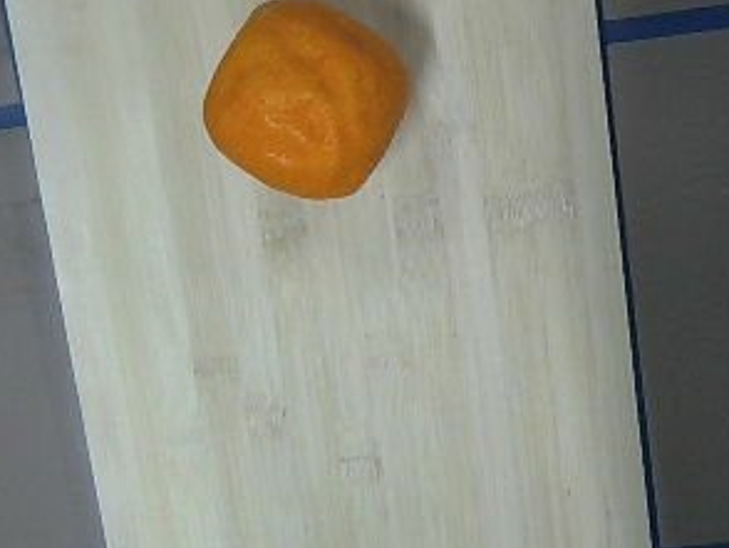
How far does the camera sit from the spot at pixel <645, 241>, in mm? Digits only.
483
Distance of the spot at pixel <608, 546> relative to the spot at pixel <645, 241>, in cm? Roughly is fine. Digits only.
14
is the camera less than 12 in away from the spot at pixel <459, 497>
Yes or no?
No
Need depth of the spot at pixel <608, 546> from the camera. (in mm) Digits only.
504
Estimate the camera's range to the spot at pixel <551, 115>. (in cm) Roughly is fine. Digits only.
46
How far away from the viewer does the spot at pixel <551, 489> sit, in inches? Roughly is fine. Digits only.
20
